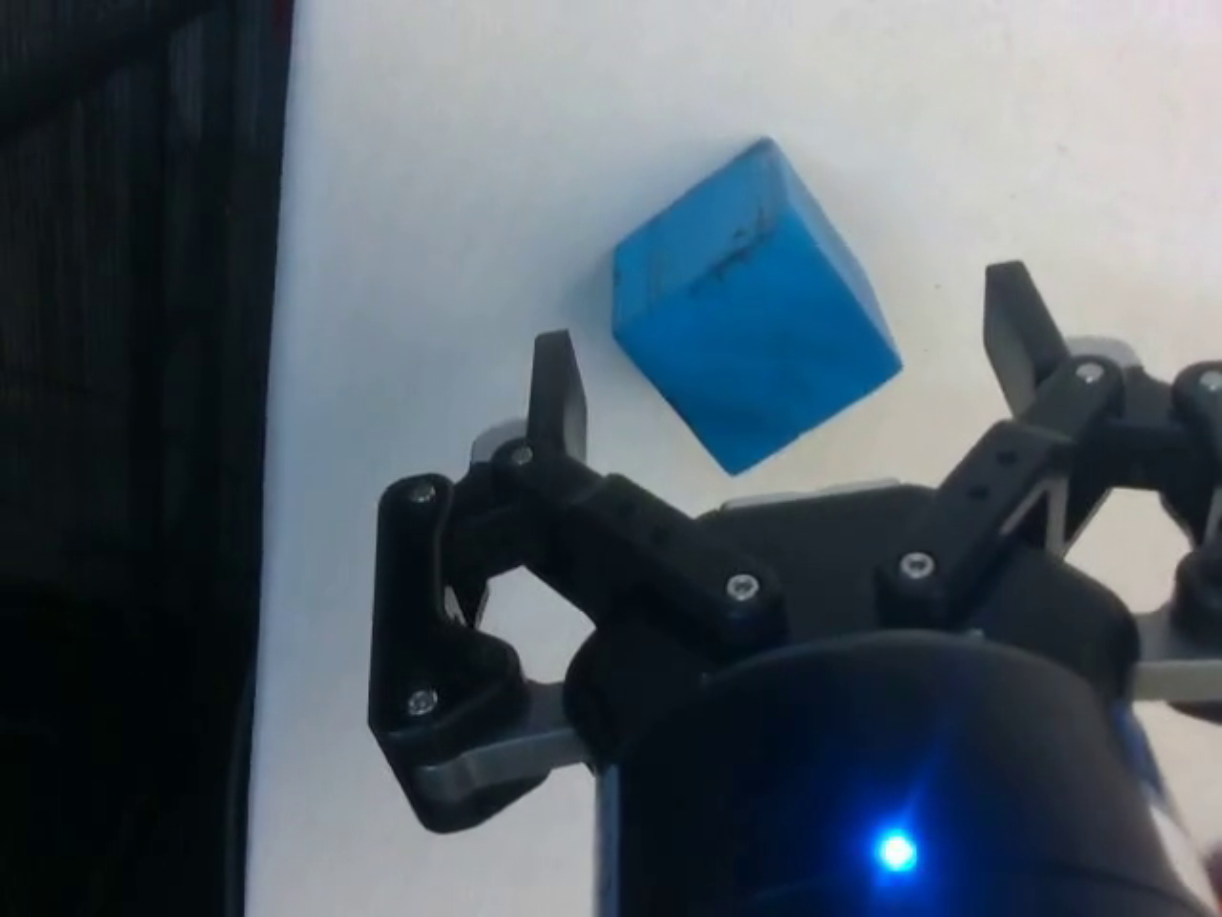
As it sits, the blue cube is 0.056 m tall.
